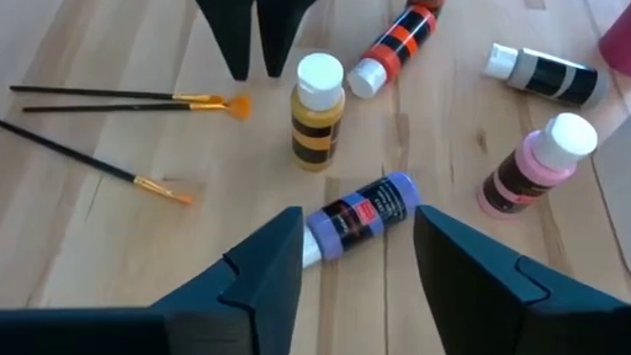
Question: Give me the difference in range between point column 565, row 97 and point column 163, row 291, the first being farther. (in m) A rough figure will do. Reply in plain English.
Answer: By about 0.06 meters.

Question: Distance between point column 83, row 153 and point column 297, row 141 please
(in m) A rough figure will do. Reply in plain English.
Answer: About 0.17 meters.

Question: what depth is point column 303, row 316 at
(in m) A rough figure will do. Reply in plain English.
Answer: Depth: 0.27 meters.

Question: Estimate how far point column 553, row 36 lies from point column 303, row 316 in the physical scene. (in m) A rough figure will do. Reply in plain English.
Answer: It's about 0.35 meters.

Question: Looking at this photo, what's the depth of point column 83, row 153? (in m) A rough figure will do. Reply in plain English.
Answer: I'd estimate 0.31 meters.

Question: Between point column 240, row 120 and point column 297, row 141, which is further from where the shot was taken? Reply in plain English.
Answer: Point column 240, row 120 sits farther back.

